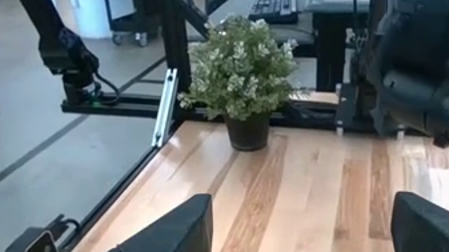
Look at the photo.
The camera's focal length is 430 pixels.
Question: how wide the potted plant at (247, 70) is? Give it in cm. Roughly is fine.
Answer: about 16 centimetres

